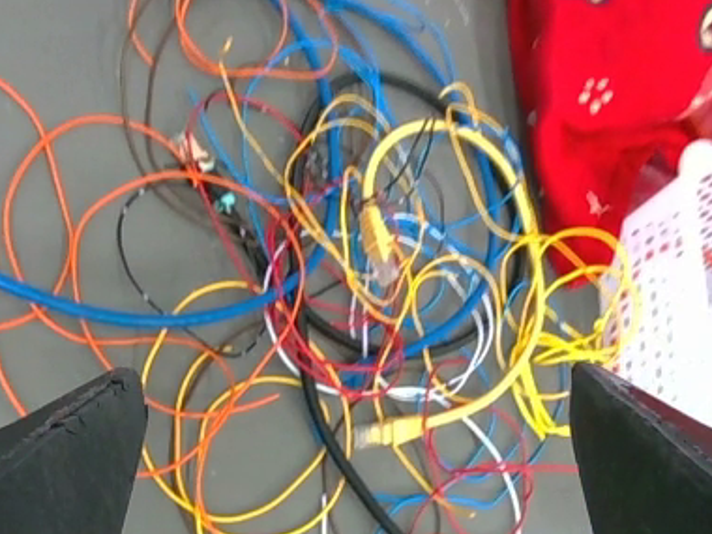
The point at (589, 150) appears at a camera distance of 541 mm.
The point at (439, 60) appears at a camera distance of 521 mm.
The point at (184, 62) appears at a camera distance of 392 mm.
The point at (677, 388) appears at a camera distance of 446 mm.
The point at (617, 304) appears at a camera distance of 524 mm.
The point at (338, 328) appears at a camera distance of 403 mm.
